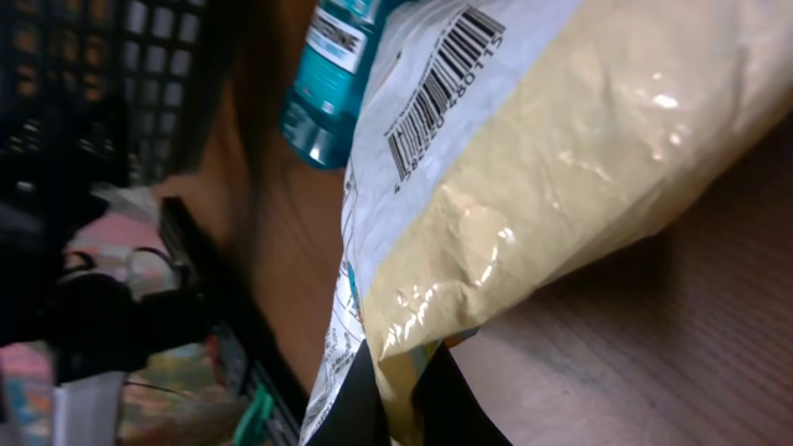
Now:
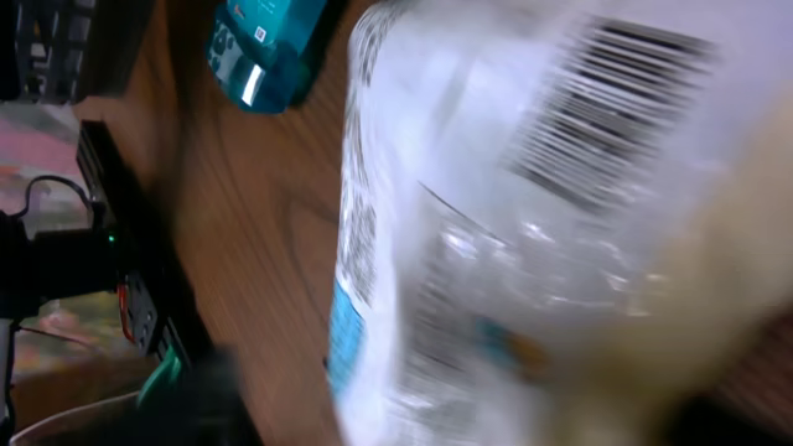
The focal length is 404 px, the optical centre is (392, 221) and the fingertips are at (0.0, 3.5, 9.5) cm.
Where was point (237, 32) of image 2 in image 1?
[307, 108]
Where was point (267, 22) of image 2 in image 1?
[331, 97]
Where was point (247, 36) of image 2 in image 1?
[316, 110]
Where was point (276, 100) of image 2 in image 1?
[340, 157]
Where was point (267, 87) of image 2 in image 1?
[333, 148]
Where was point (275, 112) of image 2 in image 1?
[340, 166]
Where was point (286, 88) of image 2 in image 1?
[345, 147]
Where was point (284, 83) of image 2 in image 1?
[347, 143]
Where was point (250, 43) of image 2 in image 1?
[320, 115]
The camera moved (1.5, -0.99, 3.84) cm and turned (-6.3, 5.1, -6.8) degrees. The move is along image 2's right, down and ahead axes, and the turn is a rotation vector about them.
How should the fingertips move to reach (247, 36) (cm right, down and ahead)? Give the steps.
In image 1: (316, 110)
Lens distortion: small
Corrected for the turn = (316, 110) rotated by (6.3, -5.1, 6.8) degrees = (292, 47)
Shift in x = 292 - 247 = 45 px
Pixels from centre = 292 - 392 = -100 px
Depth = (focal length × move right - pixels from centre × move ahead) / shift = (404 × 1.5 - (-100) × 3.84) / 45 = (606 - (-384)) / 45 = 990 / 45 = 22.0 cm
Right of the camera ≈ -8.0 cm
Down from the camera ≈ -10.2 cm
Offset = (right, down, depth) - fingertips = (-8.0, -10.2, 22.0) - (0.0, 3.5, 9.5) = (-8.0, -13.7, 12.5) cm
Would the fingertips close on that exact spot? no
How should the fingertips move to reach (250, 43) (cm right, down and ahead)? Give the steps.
In image 1: (320, 115)
Lens distortion: small
Corrected for the turn = (320, 115) rotated by (6.3, -5.1, 6.8) degrees = (295, 53)
Shift in x = 295 - 250 = 45 px
Pixels from centre = 295 - 392 = -97 px
Depth = (focal length × move right - pixels from centre × move ahead) / shift = (404 × 1.5 - (-97) × 3.84) / 45 = (606 - (-372.48)) / 45 = 978.48 / 45 = 21.7 cm
Right of the camera = (x - centre x) × depth / focal length = (250 - 392) × 21.7 / 404 = -7.6 cm
Down from the camera = (y - centre y) × depth / focal length = (43 - 221) × 21.7 / 404 = -9.6 cm
Offset = (right, down, depth) - fingertips = (-7.6, -9.6, 21.7) - (0.0, 3.5, 9.5) = (-7.6, -13.1, 12.2) cm
Would the fingertips close on that exact spot? no
